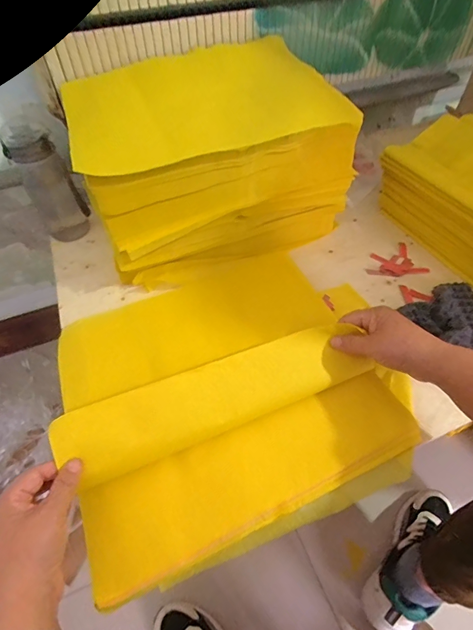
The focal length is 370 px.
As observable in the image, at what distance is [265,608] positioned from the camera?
25.54 inches

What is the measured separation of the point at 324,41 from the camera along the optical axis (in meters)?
0.69

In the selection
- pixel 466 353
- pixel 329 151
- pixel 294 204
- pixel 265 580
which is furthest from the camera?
pixel 265 580

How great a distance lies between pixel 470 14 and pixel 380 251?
2.026 feet

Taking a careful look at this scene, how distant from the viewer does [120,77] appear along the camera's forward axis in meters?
0.54

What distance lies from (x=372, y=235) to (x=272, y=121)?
276 millimetres

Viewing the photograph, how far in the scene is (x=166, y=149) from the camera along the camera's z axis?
17.62 inches

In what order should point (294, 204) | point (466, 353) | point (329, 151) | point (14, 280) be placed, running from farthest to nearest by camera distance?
1. point (14, 280)
2. point (294, 204)
3. point (329, 151)
4. point (466, 353)

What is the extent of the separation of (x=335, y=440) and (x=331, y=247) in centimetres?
34.1

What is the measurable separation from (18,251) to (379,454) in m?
0.82

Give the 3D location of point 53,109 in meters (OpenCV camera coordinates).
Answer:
(-0.299, -0.337, 0.597)

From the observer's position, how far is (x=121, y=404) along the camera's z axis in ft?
1.22

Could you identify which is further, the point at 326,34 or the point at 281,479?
the point at 326,34

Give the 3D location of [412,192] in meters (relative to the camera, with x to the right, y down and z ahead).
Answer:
(0.279, -0.194, 0.578)

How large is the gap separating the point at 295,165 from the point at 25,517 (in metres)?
0.49

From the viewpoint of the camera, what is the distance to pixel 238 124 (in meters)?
0.48

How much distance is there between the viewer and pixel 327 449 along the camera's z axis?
1.294ft

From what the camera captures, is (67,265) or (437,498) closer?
(67,265)

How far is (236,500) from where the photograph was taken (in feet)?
1.20

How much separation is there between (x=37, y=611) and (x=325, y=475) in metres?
0.27

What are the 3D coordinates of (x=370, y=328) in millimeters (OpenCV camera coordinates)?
(148, 15, 406)

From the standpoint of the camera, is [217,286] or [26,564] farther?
[217,286]

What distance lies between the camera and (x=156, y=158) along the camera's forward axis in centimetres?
43.3
